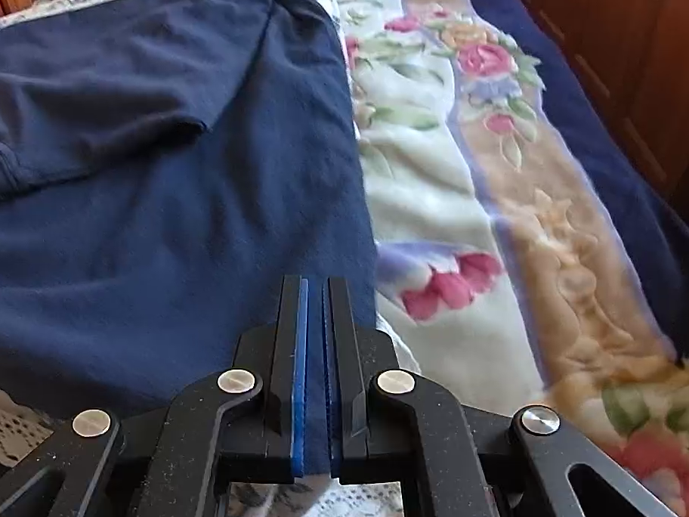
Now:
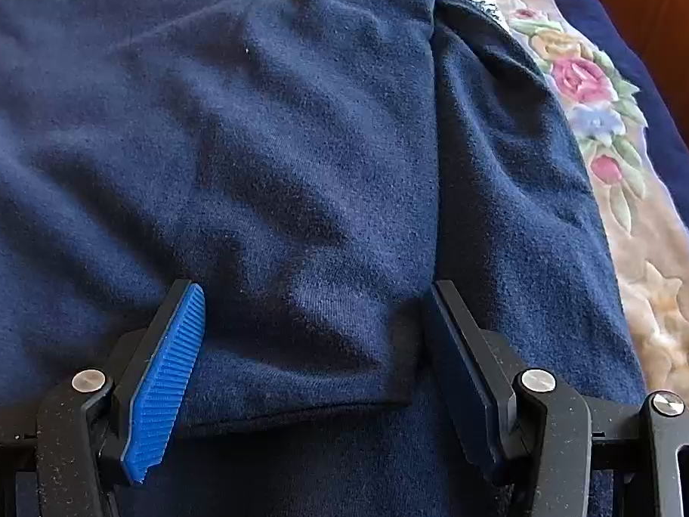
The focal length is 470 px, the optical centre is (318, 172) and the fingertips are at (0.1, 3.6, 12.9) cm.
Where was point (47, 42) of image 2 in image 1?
[58, 42]
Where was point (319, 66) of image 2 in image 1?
[201, 28]
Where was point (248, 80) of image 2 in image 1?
[165, 38]
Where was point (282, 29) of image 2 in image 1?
[183, 15]
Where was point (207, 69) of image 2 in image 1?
[146, 38]
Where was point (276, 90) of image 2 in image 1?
[177, 39]
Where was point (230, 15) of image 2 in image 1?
[159, 13]
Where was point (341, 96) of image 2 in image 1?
[207, 38]
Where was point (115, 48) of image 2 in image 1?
[99, 39]
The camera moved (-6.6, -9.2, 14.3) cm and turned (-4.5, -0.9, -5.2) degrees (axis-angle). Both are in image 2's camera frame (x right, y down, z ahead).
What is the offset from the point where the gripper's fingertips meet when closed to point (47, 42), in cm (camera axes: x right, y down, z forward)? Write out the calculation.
In image 1: (58, 42)
Lens distortion: too large to triangulate
Estimated depth: about 19.7 cm
Right of the camera: about -13.4 cm
Down from the camera: about -6.4 cm
From the fingertips = (right, down, depth) - fingertips = (-13.4, -6.4, 19.7) - (0.1, 3.6, 12.9) = (-13.5, -10.0, 6.8) cm
Between the fingers? no
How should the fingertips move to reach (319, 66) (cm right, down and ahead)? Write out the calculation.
In image 1: (201, 28)
Lens distortion: too large to triangulate
Estimated depth: about 16.3 cm
Right of the camera = (x - centre x) * depth / focal length = (319 - 318) * 16.3 / 470 = 0.0 cm
Down from the camera = (y - centre y) * depth / focal length = (66 - 172) * 16.3 / 470 = -3.7 cm
From the fingertips = (right, down, depth) - fingertips = (0.0, -3.7, 16.3) - (0.1, 3.6, 12.9) = (-0.1, -7.3, 3.4) cm
Between the fingers? no
